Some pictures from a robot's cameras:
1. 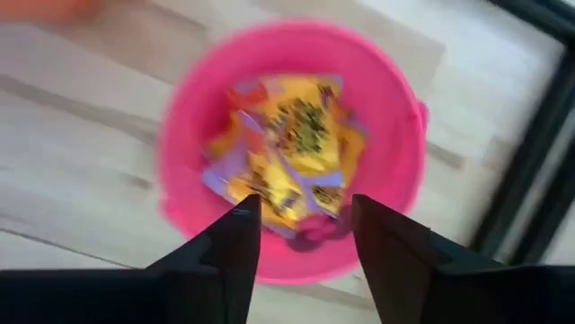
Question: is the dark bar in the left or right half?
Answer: right

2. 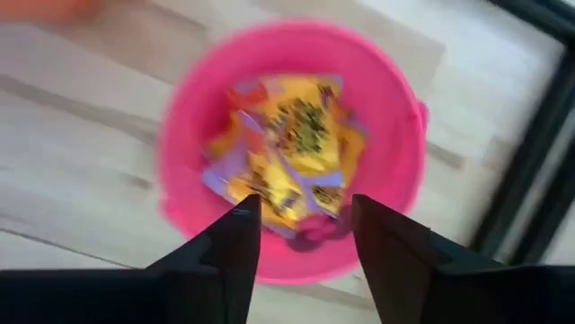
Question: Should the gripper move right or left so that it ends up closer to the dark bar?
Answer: right

